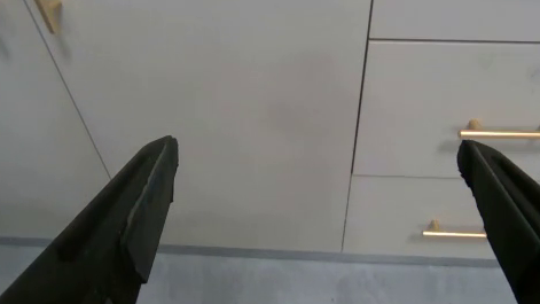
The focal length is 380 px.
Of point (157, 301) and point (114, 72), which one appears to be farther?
point (157, 301)

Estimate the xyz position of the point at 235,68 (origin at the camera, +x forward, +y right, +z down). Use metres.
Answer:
(0.445, -0.039, -0.098)

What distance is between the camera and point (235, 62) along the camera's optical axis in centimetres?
43.9

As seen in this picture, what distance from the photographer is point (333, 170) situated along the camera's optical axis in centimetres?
53.5

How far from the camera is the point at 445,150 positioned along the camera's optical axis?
491 mm

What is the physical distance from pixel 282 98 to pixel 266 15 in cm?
10.3

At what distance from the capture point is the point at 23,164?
1.981ft

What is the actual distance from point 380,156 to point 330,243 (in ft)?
0.715

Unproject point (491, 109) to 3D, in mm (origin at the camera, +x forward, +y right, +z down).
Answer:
(443, 273, -52)

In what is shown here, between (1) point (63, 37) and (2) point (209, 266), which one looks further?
(2) point (209, 266)

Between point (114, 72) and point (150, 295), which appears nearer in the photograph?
point (114, 72)

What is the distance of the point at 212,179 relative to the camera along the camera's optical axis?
577 mm

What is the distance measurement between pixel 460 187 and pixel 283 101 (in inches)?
11.65

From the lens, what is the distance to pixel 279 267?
2.521 feet

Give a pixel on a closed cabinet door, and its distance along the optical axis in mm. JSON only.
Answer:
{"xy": [214, 90], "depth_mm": 468}

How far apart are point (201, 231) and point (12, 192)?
0.326 metres

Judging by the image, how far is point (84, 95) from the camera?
49.8 centimetres

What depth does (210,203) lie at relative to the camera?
24.29 inches

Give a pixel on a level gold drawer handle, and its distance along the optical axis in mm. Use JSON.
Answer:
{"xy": [518, 131], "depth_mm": 449}
